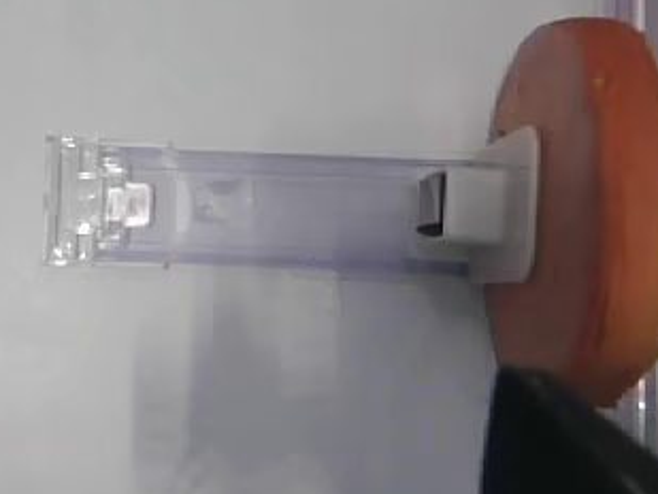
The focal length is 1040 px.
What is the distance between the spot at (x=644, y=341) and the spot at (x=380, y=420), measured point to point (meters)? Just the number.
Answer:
0.104
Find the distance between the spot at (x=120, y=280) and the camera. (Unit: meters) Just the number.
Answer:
0.304
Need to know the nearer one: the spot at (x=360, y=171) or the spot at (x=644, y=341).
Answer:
spot at (x=644, y=341)
